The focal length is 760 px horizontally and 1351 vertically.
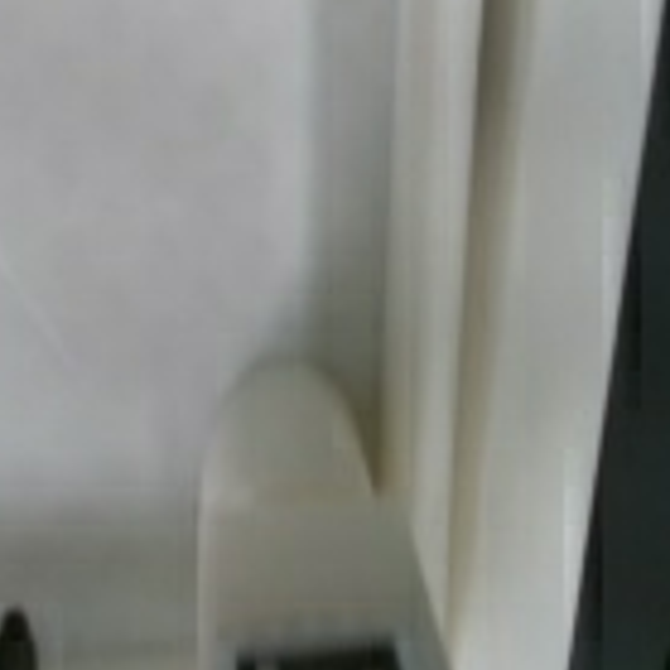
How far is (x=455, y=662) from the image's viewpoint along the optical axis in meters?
0.135

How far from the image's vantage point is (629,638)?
0.178 m

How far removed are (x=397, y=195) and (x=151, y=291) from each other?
47 mm

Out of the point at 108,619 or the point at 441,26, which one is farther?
the point at 108,619

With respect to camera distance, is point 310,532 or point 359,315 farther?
point 359,315

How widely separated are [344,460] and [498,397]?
0.027 meters

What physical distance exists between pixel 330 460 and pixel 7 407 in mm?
60

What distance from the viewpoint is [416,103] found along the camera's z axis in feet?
0.454

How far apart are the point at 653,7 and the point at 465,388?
4.4 centimetres

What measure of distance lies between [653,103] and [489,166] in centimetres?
5.2

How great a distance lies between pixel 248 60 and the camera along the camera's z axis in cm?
13.6

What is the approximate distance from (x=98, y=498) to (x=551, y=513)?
0.083 meters

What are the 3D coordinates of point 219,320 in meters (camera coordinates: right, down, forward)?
(-0.022, -0.002, 0.143)

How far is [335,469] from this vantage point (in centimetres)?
13.1

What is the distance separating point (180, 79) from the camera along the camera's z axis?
13.4cm

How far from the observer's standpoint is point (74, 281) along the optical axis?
137 millimetres

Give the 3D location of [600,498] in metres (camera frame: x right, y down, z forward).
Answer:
(0.058, 0.020, 0.170)

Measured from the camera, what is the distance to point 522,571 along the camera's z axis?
0.134m

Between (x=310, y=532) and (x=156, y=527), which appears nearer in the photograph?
(x=310, y=532)

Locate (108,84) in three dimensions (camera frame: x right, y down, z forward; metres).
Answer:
(-0.040, -0.025, 0.132)

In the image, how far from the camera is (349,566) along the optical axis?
105 mm
